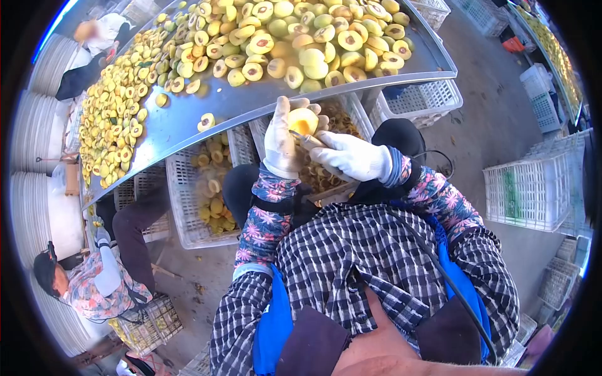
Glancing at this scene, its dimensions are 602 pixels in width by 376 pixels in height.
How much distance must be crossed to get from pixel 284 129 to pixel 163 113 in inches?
22.98

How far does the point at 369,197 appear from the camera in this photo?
0.47 metres

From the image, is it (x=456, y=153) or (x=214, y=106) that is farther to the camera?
(x=456, y=153)

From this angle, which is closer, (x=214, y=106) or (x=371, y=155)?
(x=371, y=155)

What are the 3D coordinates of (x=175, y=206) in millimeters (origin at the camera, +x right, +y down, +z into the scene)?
(-525, 104, 657)

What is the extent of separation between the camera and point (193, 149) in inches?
33.59

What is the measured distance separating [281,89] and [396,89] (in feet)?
1.73

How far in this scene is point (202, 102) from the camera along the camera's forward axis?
51.5 cm

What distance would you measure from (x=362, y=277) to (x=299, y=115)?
25.2cm

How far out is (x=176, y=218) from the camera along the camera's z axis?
650 mm

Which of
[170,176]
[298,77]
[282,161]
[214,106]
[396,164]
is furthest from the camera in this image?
[170,176]

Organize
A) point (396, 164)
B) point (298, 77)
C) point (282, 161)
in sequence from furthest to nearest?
point (298, 77)
point (282, 161)
point (396, 164)

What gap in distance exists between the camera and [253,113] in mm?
430

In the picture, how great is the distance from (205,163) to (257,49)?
596mm

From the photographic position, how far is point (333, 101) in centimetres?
76.6

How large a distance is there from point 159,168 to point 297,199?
1043mm

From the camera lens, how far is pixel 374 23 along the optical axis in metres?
0.36

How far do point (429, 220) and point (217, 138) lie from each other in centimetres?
86.9

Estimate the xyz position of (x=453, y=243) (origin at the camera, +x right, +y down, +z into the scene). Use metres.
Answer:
(0.239, 0.101, 0.227)

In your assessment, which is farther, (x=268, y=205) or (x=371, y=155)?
(x=268, y=205)

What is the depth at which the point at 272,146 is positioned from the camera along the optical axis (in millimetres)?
294

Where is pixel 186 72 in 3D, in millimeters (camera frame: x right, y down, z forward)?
(-406, -374, 498)

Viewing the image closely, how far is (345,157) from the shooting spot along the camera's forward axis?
272 mm
